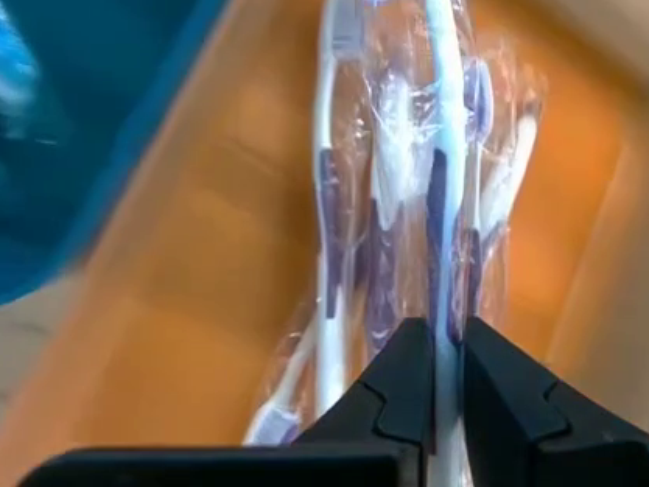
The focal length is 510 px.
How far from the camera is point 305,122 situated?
189mm

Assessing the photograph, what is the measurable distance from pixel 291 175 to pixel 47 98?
3.02 inches

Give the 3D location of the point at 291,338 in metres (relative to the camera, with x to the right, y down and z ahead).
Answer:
(-0.011, 0.034, 0.186)

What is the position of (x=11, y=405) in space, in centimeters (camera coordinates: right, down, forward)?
(-9.3, 4.9, 16.6)

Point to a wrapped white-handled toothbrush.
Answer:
[439, 142]

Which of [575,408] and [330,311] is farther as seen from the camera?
[330,311]

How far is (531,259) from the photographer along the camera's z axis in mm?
210

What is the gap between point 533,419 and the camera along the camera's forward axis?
60 mm

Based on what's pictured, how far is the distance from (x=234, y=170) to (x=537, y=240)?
0.130 meters

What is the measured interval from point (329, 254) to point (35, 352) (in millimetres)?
94

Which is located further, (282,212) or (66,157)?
(282,212)

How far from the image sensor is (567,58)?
209mm

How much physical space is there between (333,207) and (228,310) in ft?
0.168

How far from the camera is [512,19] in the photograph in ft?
0.667

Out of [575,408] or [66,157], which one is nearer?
[575,408]

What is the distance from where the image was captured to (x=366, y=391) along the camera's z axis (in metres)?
0.071

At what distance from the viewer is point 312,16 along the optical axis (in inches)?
7.50

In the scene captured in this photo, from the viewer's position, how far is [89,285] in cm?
17.1
